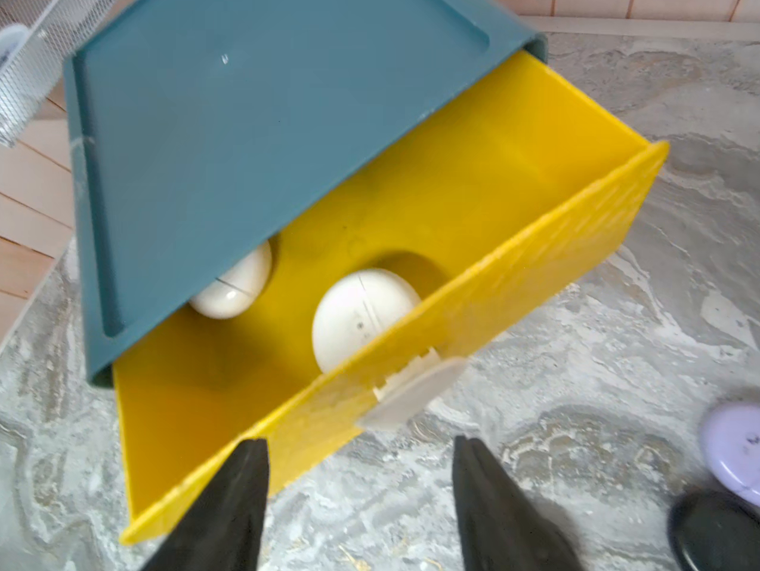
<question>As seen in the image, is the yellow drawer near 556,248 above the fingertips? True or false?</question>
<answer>True</answer>
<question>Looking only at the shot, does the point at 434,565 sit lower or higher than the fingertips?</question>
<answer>Lower</answer>
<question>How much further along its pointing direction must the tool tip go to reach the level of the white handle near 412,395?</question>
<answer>About 3.8 centimeters</answer>
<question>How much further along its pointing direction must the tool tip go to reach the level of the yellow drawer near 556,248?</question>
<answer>About 4.5 centimeters</answer>
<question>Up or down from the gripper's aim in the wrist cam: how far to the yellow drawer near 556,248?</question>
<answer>Up: 2.9 centimeters</answer>
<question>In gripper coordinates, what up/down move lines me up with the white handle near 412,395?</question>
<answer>Down: 2.2 centimeters</answer>
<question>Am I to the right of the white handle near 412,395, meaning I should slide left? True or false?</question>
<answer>False</answer>
